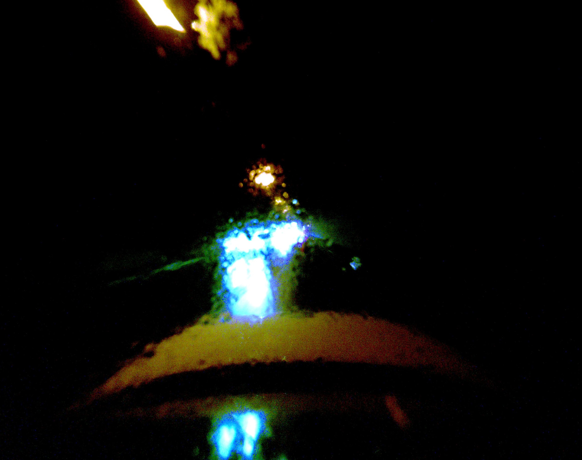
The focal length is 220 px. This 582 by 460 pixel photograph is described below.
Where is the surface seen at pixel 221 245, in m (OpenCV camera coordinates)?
(-6.41, 1.41, 19.03)

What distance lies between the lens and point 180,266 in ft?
30.7

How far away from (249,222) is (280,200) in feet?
32.3

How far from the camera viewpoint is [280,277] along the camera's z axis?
7.03m

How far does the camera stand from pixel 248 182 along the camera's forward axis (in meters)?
15.5

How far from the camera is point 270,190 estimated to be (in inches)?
743

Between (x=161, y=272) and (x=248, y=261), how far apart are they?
711 cm

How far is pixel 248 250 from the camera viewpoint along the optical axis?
15.1 m

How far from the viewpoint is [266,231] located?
15399mm

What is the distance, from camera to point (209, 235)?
1650cm

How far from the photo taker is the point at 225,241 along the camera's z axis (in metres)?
19.4

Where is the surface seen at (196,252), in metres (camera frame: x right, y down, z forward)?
(-6.30, 1.50, 13.88)

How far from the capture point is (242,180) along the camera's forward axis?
1486 cm

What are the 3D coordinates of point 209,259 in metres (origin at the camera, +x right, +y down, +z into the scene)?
(-4.87, 1.72, 12.43)
